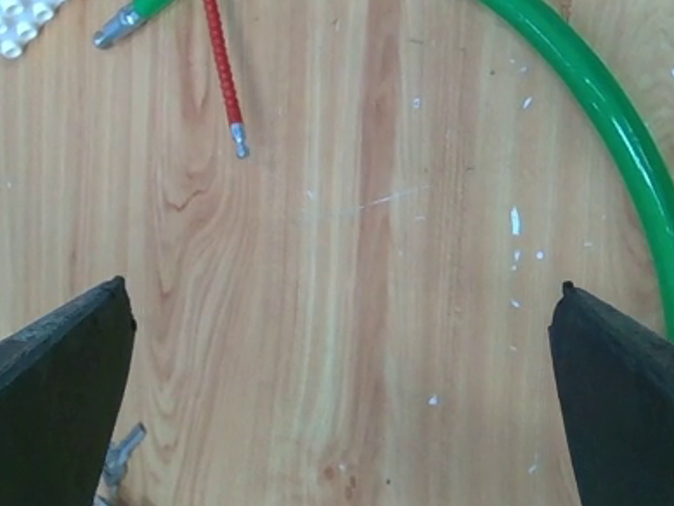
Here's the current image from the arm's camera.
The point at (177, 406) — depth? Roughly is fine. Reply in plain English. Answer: The point at (177, 406) has a depth from the camera of 34 centimeters.
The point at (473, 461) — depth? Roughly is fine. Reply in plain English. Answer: The point at (473, 461) has a depth from the camera of 26 centimeters.
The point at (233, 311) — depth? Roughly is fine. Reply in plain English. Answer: The point at (233, 311) has a depth from the camera of 32 centimeters.
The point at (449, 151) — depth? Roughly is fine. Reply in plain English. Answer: The point at (449, 151) has a depth from the camera of 25 centimeters.
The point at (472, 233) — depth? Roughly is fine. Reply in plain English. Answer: The point at (472, 233) has a depth from the camera of 25 centimeters.
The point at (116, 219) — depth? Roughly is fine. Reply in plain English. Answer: The point at (116, 219) has a depth from the camera of 36 centimeters.
